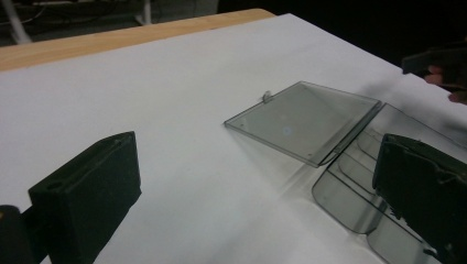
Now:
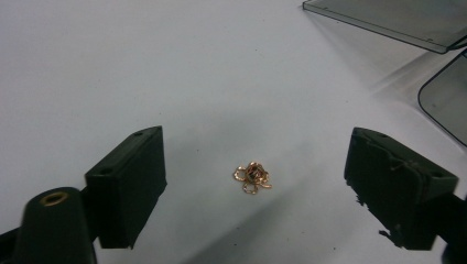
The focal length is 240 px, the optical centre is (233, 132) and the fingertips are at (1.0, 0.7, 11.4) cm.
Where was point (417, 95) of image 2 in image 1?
[311, 191]
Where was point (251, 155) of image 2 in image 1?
out of view
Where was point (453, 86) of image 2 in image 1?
[334, 181]
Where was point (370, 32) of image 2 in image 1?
[271, 148]
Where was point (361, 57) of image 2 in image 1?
[271, 164]
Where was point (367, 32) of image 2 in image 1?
[269, 148]
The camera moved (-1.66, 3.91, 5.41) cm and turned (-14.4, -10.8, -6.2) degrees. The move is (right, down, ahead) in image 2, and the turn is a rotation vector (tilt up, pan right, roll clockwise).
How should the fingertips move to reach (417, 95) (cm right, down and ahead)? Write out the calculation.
Same point in image 1: (311, 191)
Lens distortion: small
Corrected for the turn = (311, 191) rotated by (14.4, 10.8, 6.2) degrees = (357, 143)
Parallax in x = 357 − 417 = -60 px
Pixels from centre = 357 − 233 = 124 px
Depth = (focal length × move right − pixels from centre × move ahead) / parallax = (240 × (-1.66) − 124 × 5.41) / (-60) = (-398.4 − 670.84) / (-60) = -1069.24 / (-60) = 17.8 cm
Right of the camera ≈ 13.8 cm
Down from the camera ≈ -2.8 cm
Offset = (right, down, depth) − fingertips = (13.8, -2.8, 17.8) − (1.0, 0.7, 11.4) = (12.8, -3.5, 6.4) cm
Between the fingers? no
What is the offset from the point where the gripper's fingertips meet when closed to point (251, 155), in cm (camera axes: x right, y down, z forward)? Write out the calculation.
Same point in image 1: out of view, so can't triangulate
Estimated depth ≈ 14.7 cm
Right of the camera = (x − centre x) × depth / focal length = (251 − 233) × 14.7 / 240 = 1.1 cm
Down from the camera = (y − centre y) × depth / focal length = (155 − 132) × 14.7 / 240 = 1.4 cm
Offset = (right, down, depth) − fingertips = (1.1, 1.4, 14.7) − (1.0, 0.7, 11.4) = (0.1, 0.7, 3.3) cm
Between the fingers? no
